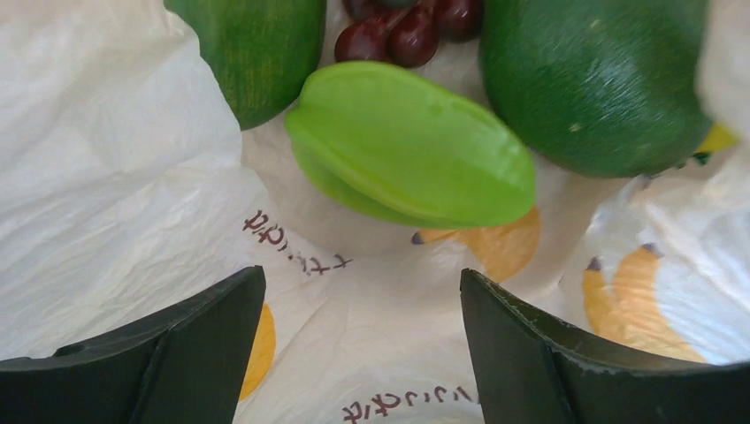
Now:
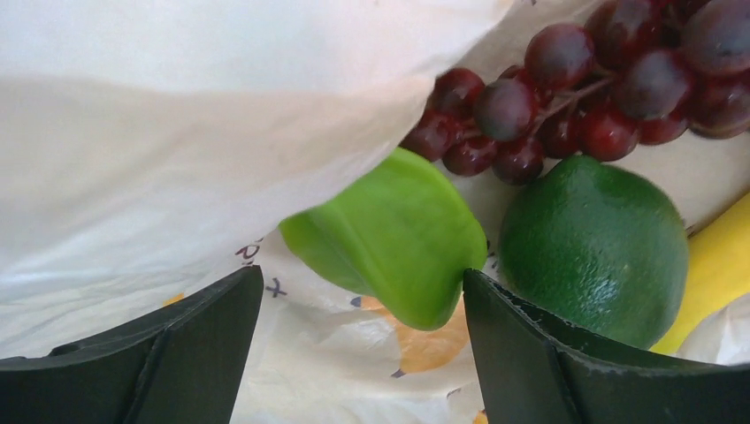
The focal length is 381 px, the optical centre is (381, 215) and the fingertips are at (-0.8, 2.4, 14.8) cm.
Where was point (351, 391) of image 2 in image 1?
[456, 323]
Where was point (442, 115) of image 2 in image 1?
[361, 22]
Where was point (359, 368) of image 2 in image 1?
[451, 299]
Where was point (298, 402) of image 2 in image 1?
[403, 349]
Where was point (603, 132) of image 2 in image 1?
out of view
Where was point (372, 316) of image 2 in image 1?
[439, 243]
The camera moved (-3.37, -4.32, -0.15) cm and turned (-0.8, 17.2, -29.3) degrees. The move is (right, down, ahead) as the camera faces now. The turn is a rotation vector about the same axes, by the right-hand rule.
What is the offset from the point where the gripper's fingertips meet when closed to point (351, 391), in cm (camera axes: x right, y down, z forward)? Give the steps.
Match in image 1: (456, 323)
Lens distortion: small
With the camera's turn undone = (456, 323) rotated by (0.8, -17.2, 29.3) degrees = (284, 312)
Disparity in y = 312 − 391 = -79 px
Pixels from centre = 312 − 215 = 97 px
Depth = (focal length × move down − pixels from centre × move ahead) ÷ disparity = (381 × (-4.32) − 97 × (-0.15)) ÷ (-79) = (-1645.92 − (-14.55)) ÷ (-79) = -1631.37 ÷ (-79) = 20.7 cm
Right of the camera = (x − centre x) × depth ÷ focal length = (351 − 381) × 20.7 ÷ 381 = -1.6 cm
Down from the camera = (y − centre y) × depth ÷ focal length = (391 − 215) × 20.7 ÷ 381 = 9.6 cm
Offset = (right, down, depth) − fingertips = (-1.6, 9.6, 20.7) − (-0.8, 2.4, 14.8) = (-0.8, 7.2, 5.9) cm
If I closed now, would that point be between the fingertips? no
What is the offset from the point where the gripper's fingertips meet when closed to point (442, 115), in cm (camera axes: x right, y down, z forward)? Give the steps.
Match in image 1: (361, 22)
Lens distortion: small
With the camera's turn undone = (361, 22) rotated by (0.8, -17.2, 29.3) degrees = (351, -3)
Disparity in y = -3 − 115 = -118 px
Pixels from centre = -3 − 215 = -218 px
Depth = (focal length × move down − pixels from centre × move ahead) ÷ disparity = (381 × (-4.32) − (-218) × (-0.15)) ÷ (-118) = (-1645.92 − 32.7) ÷ (-118) = -1678.62 ÷ (-118) = 14.2 cm
Right of the camera = (x − centre x) × depth ÷ focal length = (442 − 381) × 14.2 ÷ 381 = 2.3 cm
Down from the camera = (y − centre y) × depth ÷ focal length = (115 − 215) × 14.2 ÷ 381 = -3.7 cm
Offset = (right, down, depth) − fingertips = (2.3, -3.7, 14.2) − (-0.8, 2.4, 14.8) = (3.1, -6.1, -0.6) cm
If I closed now, would that point be between the fingertips? no
